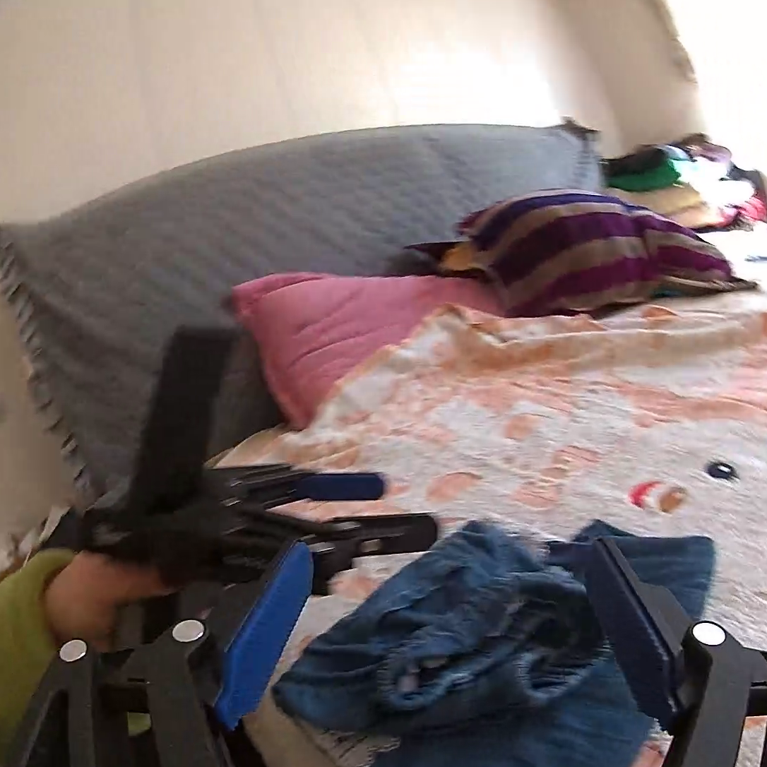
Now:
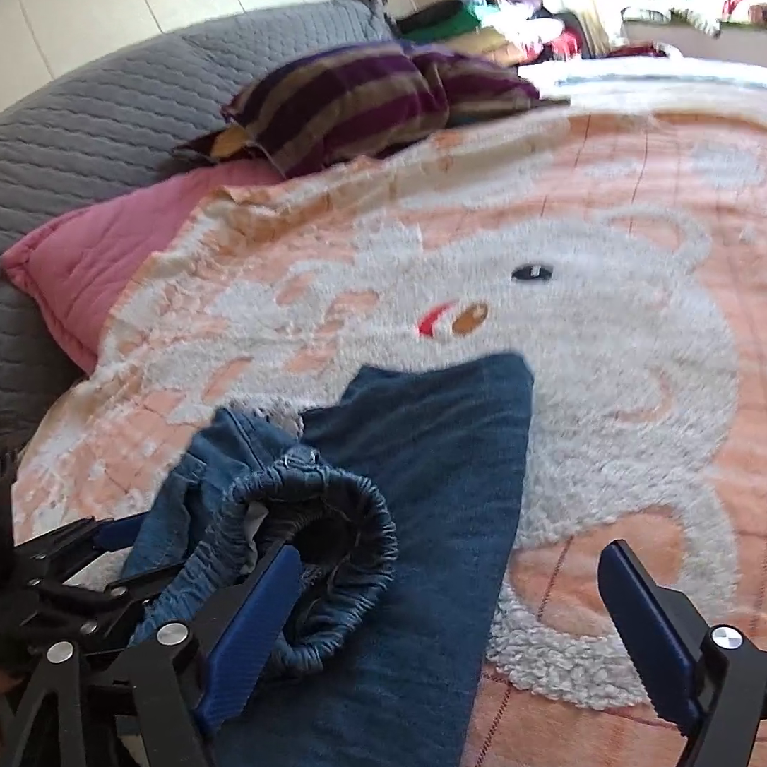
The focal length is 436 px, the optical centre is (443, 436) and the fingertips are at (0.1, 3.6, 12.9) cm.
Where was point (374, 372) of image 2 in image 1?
[604, 527]
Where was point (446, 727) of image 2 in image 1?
out of view
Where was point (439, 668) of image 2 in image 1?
[626, 730]
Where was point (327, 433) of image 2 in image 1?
[568, 564]
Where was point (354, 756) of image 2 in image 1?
out of view
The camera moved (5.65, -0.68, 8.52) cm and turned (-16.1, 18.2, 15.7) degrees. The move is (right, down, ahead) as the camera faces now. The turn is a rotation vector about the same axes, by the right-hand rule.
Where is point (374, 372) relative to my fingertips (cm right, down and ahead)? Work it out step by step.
Same point in image 1: (604, 527)
Lens distortion: too large to triangulate
Depth by eye ≈ 23.1 cm
Right of the camera = (x − centre x) × depth / focal length = (374 − 443) × 23.1 / 436 = -3.7 cm
Down from the camera = (y − centre y) × depth / focal length = (372 − 436) × 23.1 / 436 = -3.4 cm
Offset = (right, down, depth) − fingertips = (-3.7, -3.4, 23.1) − (0.1, 3.6, 12.9) = (-3.8, -7.0, 10.2) cm
Between the fingers? no
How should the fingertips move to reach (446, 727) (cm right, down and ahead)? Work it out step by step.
Same point in image 1: out of view, so can't triangulate
Depth by eye ≈ 11.6 cm
Right of the camera ≈ 0.1 cm
Down from the camera ≈ 9.3 cm
Offset = (right, down, depth) − fingertips = (0.1, 9.3, 11.6) − (0.1, 3.6, 12.9) = (0.0, 5.7, -1.3) cm
Between the fingers? no
